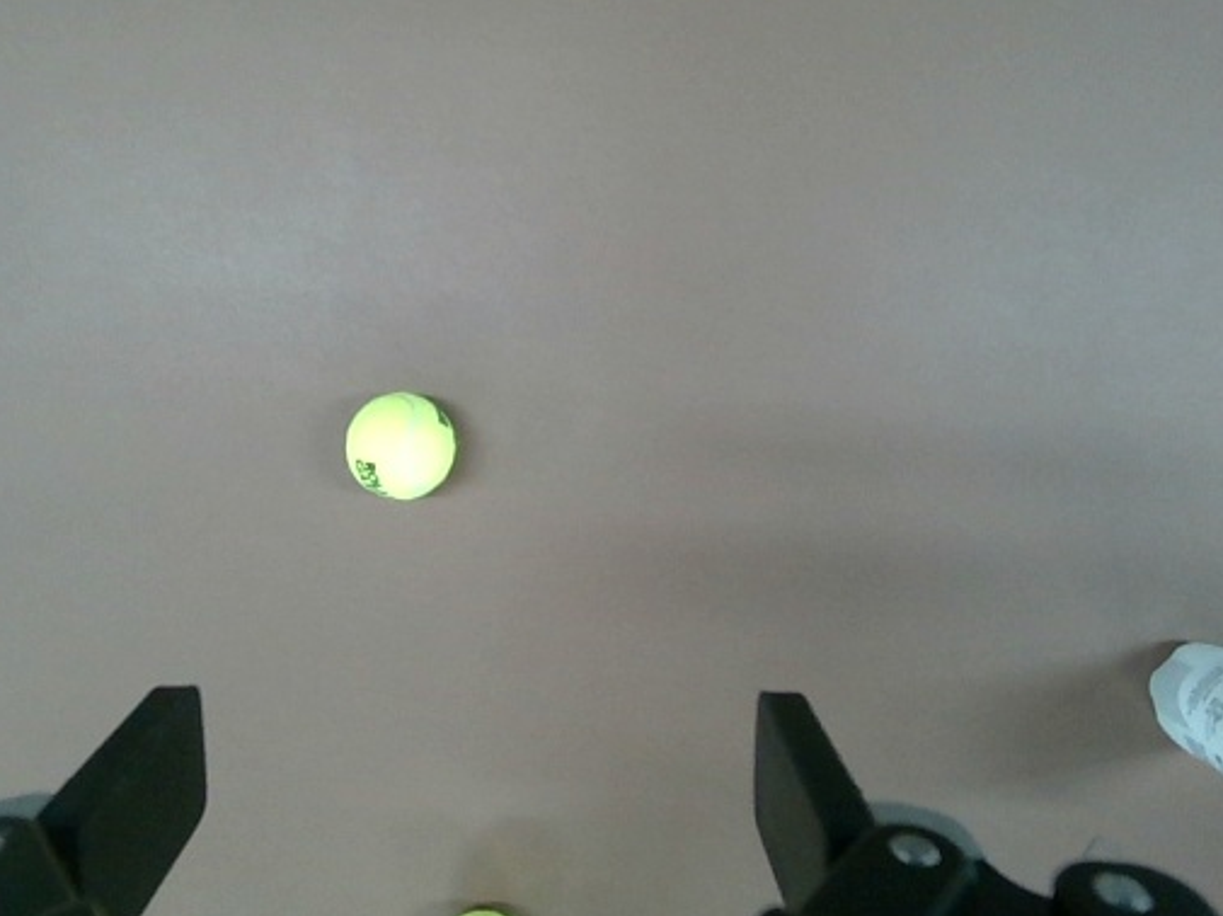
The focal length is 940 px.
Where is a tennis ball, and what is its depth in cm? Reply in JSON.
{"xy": [400, 444], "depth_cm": 57.7}
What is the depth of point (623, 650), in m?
0.643
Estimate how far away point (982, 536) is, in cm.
63.0
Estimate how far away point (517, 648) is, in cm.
64.5
